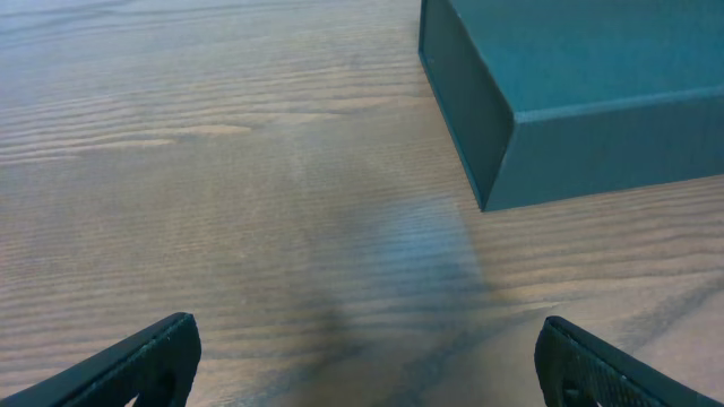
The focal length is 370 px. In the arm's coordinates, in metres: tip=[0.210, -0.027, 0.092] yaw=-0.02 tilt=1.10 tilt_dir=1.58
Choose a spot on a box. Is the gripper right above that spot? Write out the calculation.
Box: at (577, 83)
Where the gripper would land: (372, 399)
Offset right in the picture ~ 0.107 m
Offset up in the picture ~ 0.131 m
Picture right, in the arm's axes = (cos(yaw), sin(yaw)) = (cos(-0.02), sin(-0.02)) = (1.000, -0.020)
Picture up, in the arm's axes = (-sin(yaw), cos(yaw)) = (0.020, 1.000)
Move = offset right * picture right + offset up * picture up = 0.107 * (1.000, -0.020) + 0.131 * (0.020, 1.000) = (0.110, 0.129) m
Target = tip + move = (0.210, -0.027) + (0.110, 0.129) = (0.320, 0.102) m
Distance to move = sqrt(0.110**2 + 0.129**2) = 0.170 m
Lined up (within 0.02 m)? 0.170 >= 0.02, so no
